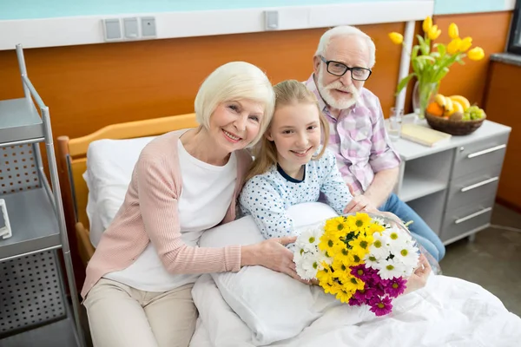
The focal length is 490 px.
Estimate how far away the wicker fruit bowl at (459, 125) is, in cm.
254.5
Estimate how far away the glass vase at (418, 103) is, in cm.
279.1
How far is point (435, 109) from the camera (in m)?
2.635
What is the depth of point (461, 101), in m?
2.664
